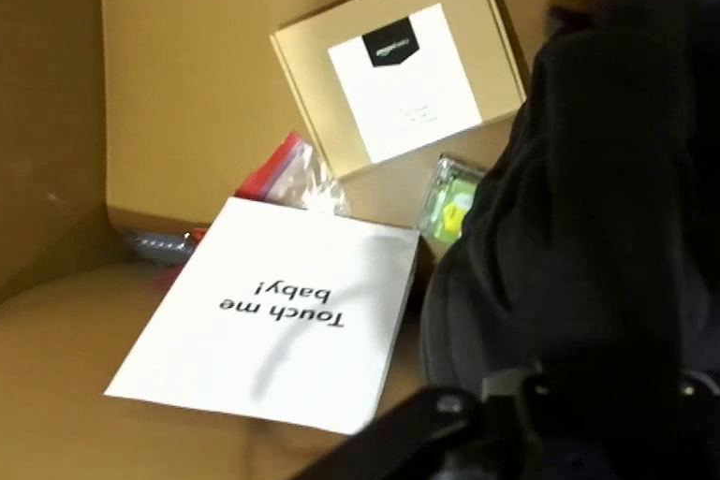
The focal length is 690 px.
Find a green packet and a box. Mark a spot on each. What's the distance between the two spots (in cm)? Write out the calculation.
Green packet: at (458, 177), depth ~ 76.5 cm
Box: at (400, 69), depth ~ 72.3 cm
Gap in the image plane ~ 12.2 cm
Depth gap = 76.5 - 72.3 = 4.2 cm
Total distance = sqrt(gap in the image plane**2 + depth gap**2) = sqrt(12.2**2 + 4.2**2) = 12.9 cm
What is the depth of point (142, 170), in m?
0.836
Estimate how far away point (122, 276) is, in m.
0.816
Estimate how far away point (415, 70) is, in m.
0.722
